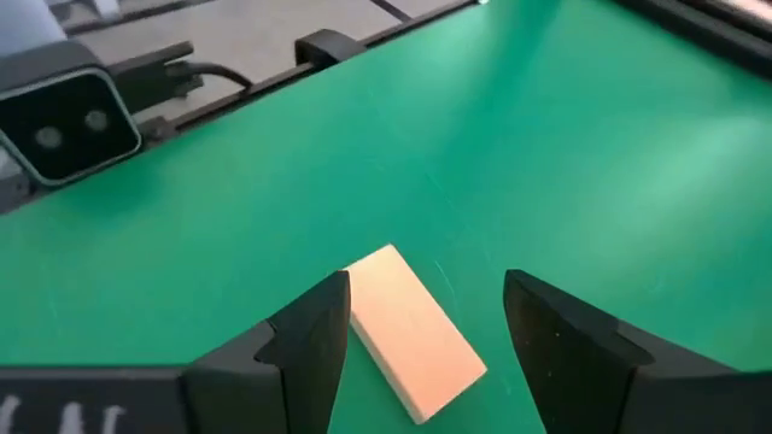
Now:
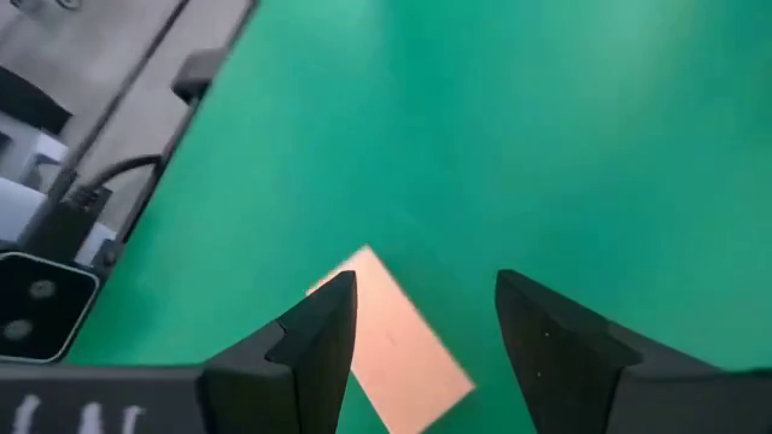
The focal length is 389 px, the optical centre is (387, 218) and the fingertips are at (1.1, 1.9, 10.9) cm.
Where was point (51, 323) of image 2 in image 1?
[75, 151]
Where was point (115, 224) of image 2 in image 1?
[182, 110]
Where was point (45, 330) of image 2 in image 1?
[68, 157]
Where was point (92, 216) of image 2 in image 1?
[174, 92]
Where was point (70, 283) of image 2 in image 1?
[116, 130]
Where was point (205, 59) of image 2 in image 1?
[341, 42]
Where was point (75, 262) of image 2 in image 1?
[132, 116]
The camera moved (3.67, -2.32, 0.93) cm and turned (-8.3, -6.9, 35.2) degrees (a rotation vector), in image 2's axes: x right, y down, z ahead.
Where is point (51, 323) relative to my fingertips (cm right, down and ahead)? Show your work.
In image 1: (75, 151)
Lens distortion: small
Corrected for the turn = (75, 151) rotated by (8.3, 6.9, -35.2) degrees = (144, 269)
Disparity in x = 144 - 51 = 93 px
Pixels from centre = 144 - 387 = -243 px
Depth = (focal length * move right - pixels from centre * move ahead) / disparity = (389 * 3.67 - (-243) * 0.93) / 93 = (1427.63 - (-225.99)) / 93 = 1653.62 / 93 = 17.8 cm
Right of the camera ≈ -15.6 cm
Down from the camera ≈ 4.9 cm
Offset = (right, down, depth) - fingertips = (-15.6, 4.9, 17.8) - (1.1, 1.9, 10.9) = (-16.7, 3.0, 6.9) cm
If I closed now, would that point be between the fingertips? no
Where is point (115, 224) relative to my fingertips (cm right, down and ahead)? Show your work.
In image 1: (182, 110)
Lens distortion: small
Corrected for the turn = (182, 110) rotated by (8.3, 6.9, -35.2) degrees = (192, 181)
Disparity in x = 192 - 115 = 77 px
Pixels from centre = 192 - 387 = -195 px
Depth = (focal length * move right - pixels from centre * move ahead) / disparity = (389 * 3.67 - (-195) * 0.93) / 77 = (1427.63 - (-181.35)) / 77 = 1608.98 / 77 = 20.9 cm
Right of the camera ≈ -14.8 cm
Down from the camera ≈ 0.3 cm
Offset = (right, down, depth) - fingertips = (-14.8, 0.3, 20.9) - (1.1, 1.9, 10.9) = (-15.9, -1.6, 10.0) cm
If I closed now, would that point be between the fingertips? no
